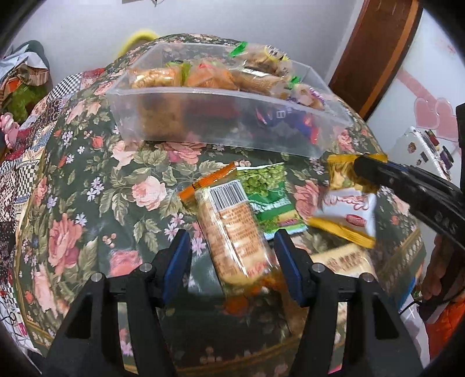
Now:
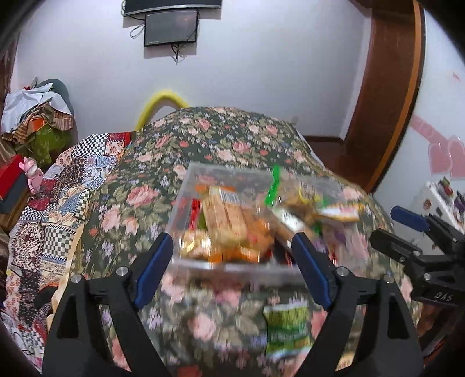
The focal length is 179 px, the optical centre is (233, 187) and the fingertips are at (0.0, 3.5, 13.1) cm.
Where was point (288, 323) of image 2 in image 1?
[261, 185]
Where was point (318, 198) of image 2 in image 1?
[287, 59]
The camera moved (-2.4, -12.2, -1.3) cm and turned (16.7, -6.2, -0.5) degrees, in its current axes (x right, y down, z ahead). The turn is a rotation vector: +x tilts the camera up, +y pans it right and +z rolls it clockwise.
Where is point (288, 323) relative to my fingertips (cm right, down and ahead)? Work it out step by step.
In image 1: (261, 185)
Lens distortion: too large to triangulate
Depth by eye ≈ 15.8 cm
Right of the camera ≈ 6.5 cm
Down from the camera ≈ 16.0 cm
From the fingertips = (right, down, depth) - fingertips = (6.5, 16.0, 15.8) - (0.0, 3.5, 13.1) = (6.5, 12.5, 2.7) cm
Is that point where the fingertips would close? no
